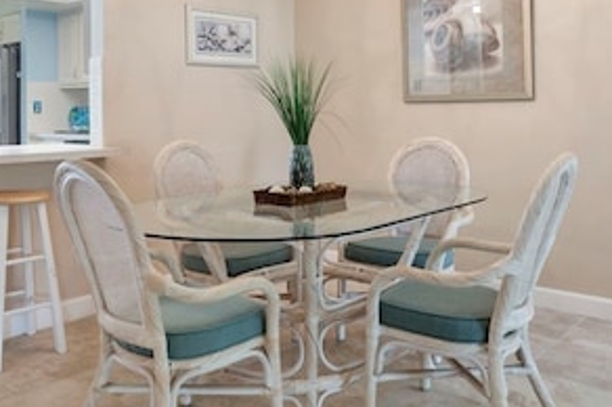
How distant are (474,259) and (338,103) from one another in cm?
136

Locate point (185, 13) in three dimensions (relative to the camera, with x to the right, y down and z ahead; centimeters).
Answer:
(-76, -119, 383)

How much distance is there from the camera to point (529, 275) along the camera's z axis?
6.99 feet

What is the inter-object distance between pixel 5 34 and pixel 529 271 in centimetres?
594

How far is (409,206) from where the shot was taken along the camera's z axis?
8.34ft

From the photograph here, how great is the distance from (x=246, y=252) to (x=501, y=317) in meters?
1.25

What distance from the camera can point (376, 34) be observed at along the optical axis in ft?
14.1

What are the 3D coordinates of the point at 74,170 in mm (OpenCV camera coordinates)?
(-666, -94, 1775)

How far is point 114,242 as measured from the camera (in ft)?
6.01

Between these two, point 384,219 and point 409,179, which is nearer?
point 384,219

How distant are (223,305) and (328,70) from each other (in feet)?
9.04

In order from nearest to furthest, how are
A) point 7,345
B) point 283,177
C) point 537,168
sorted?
point 7,345
point 537,168
point 283,177

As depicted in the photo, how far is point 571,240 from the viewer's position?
3.78 metres

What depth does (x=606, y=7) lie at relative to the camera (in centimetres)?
350

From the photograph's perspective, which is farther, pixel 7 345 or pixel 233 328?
pixel 7 345

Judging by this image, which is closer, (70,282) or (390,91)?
(70,282)

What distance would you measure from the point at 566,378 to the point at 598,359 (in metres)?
0.32

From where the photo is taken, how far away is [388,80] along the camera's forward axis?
430 centimetres

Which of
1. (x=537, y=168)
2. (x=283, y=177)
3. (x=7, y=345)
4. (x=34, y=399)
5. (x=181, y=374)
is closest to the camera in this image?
(x=181, y=374)

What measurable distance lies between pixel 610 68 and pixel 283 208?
213cm

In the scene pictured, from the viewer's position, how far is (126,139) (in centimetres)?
358

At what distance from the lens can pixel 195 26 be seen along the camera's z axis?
3.90 metres

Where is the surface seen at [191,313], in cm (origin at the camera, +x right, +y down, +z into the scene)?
(-37, 34, 205)
